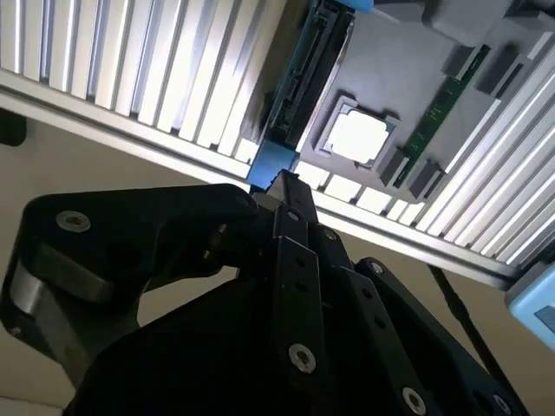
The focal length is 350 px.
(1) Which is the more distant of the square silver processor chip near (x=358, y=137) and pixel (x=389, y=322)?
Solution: The square silver processor chip near (x=358, y=137).
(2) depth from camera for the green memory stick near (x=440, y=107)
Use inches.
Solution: 12 in.
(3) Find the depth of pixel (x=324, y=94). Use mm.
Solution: 170 mm.
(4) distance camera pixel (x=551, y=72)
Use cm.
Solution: 30 cm.
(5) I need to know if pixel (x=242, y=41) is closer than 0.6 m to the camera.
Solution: Yes.
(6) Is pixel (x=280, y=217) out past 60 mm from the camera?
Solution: Yes.
